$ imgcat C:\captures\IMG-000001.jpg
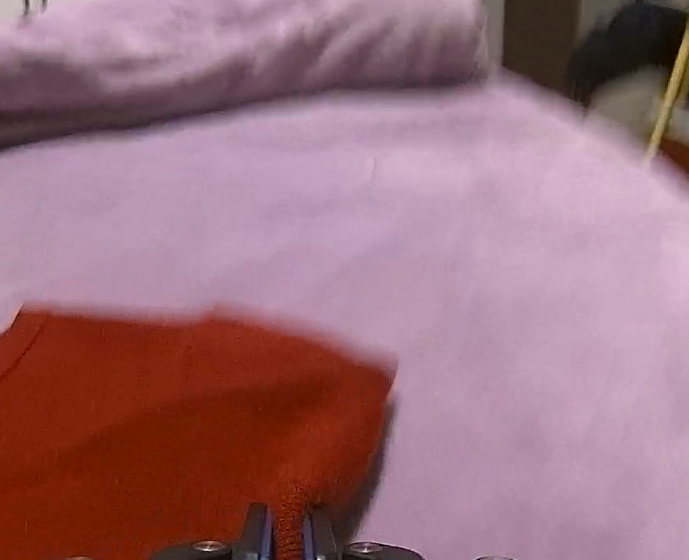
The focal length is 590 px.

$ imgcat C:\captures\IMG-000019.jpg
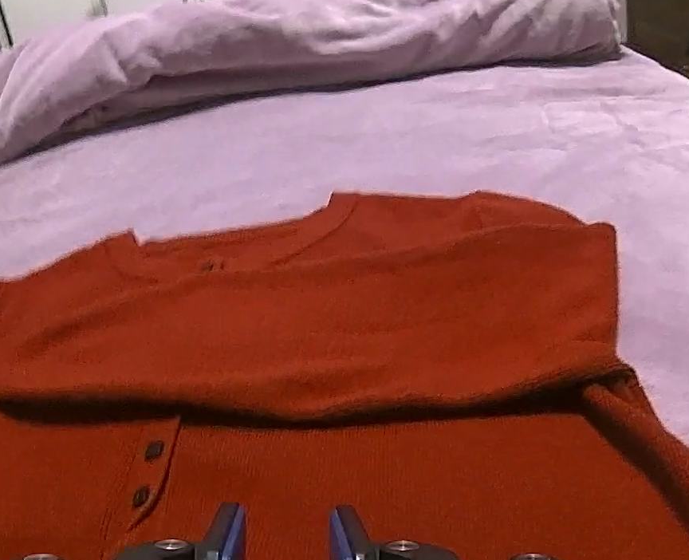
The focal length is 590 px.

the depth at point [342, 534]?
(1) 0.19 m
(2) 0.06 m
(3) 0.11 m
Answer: (3) 0.11 m
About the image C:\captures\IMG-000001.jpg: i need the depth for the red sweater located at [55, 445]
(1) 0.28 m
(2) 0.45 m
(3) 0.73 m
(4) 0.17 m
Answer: (4) 0.17 m
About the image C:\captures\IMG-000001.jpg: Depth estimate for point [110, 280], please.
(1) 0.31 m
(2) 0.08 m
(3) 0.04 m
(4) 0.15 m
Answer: (1) 0.31 m
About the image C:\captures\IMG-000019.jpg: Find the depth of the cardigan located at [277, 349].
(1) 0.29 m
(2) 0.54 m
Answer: (1) 0.29 m
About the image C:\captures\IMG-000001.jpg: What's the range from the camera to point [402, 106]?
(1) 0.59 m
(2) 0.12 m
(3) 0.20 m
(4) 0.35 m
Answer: (1) 0.59 m
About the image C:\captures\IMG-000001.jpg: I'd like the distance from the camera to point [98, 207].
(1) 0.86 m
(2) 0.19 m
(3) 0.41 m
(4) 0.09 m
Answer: (3) 0.41 m
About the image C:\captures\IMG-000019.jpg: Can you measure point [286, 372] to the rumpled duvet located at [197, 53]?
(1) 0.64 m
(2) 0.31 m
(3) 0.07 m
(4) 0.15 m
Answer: (1) 0.64 m
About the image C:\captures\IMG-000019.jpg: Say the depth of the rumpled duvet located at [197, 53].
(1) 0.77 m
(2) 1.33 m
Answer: (1) 0.77 m
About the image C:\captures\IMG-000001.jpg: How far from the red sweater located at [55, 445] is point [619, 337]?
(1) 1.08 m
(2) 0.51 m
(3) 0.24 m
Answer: (3) 0.24 m
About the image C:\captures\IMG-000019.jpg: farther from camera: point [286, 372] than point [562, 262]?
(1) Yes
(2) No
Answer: (2) No
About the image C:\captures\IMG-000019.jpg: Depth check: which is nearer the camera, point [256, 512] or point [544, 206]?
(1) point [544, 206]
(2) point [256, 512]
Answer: (2) point [256, 512]
